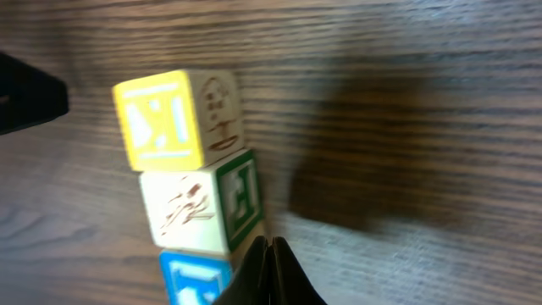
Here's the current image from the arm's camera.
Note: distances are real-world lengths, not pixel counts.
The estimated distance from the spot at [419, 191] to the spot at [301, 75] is 2.2 inches.
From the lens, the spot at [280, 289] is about 2.4 inches away.
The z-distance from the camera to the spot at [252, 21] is 3.8 inches.
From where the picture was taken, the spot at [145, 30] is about 4.5 inches away.
